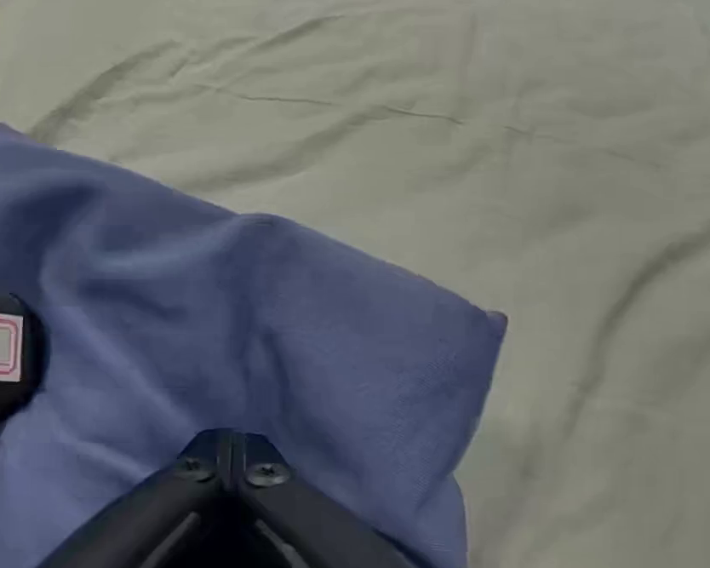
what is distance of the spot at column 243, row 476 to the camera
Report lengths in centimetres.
It's 9 cm away.
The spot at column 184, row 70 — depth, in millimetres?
That's 327 mm.
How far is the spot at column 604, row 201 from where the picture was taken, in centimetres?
24 cm or so.
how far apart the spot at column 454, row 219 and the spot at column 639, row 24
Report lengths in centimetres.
My estimate is 45 cm.
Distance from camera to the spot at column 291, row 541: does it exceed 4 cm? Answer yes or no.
Yes.
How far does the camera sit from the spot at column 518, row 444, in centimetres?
It's roughly 16 cm from the lens.
